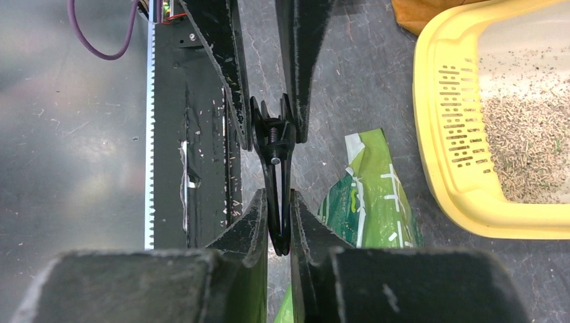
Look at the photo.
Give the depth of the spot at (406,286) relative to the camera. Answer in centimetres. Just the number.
3
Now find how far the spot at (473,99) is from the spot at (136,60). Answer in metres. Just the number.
0.50
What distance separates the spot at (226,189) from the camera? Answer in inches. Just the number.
17
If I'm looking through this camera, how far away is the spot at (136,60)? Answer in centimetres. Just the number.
48
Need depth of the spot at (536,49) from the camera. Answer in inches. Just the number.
16
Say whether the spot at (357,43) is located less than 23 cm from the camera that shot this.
No
